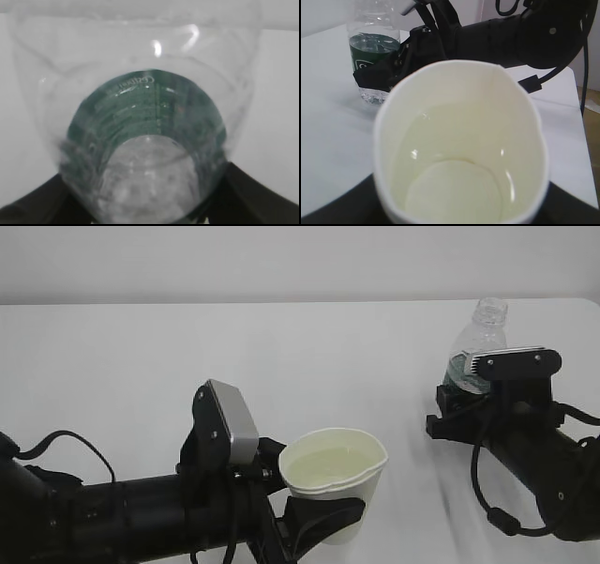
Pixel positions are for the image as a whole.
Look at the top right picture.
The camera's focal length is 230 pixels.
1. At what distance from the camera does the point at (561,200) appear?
Roughly 7.3 cm
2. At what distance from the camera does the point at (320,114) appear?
Roughly 30.6 cm
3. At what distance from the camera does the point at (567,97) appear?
Roughly 42.6 cm
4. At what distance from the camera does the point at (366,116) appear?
Roughly 31.6 cm
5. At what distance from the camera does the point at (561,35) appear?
Roughly 21.5 cm
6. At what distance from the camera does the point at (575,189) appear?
Roughly 25.6 cm
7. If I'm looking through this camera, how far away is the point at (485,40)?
Roughly 24.5 cm
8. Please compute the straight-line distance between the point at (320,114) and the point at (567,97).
Roughly 40.6 cm
